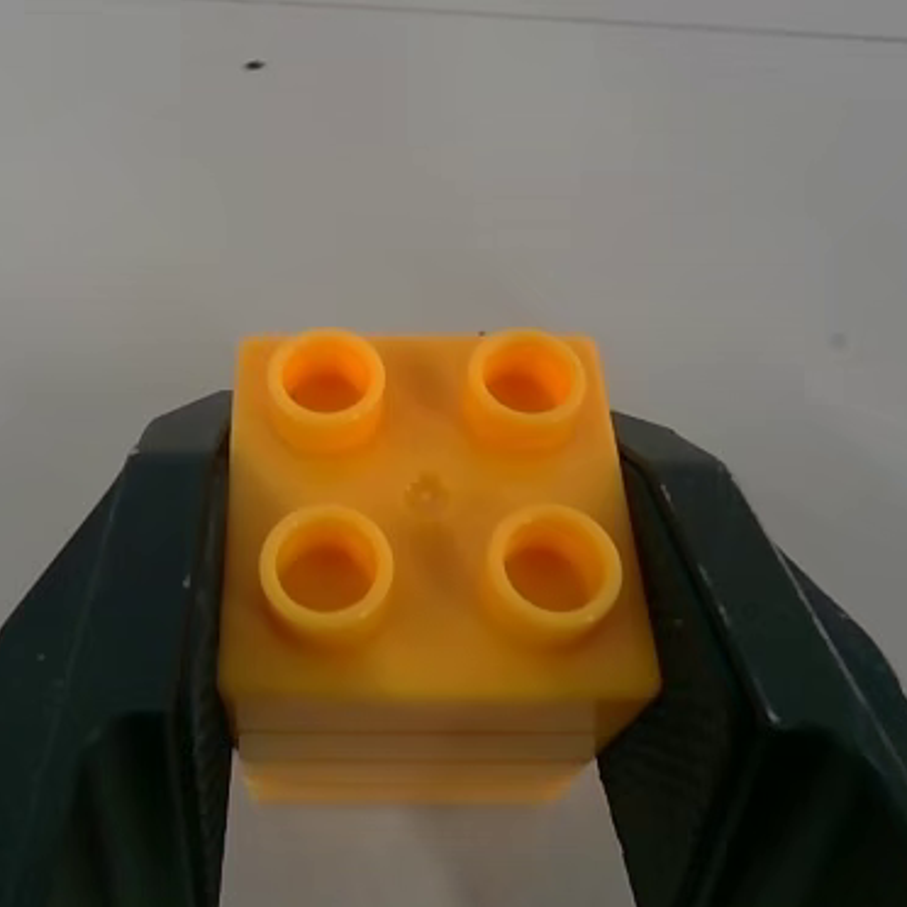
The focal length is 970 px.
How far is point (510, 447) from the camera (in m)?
0.079
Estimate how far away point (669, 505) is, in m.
0.073
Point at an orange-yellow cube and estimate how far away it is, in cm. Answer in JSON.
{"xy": [427, 566], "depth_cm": 7.4}
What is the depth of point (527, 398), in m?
0.084
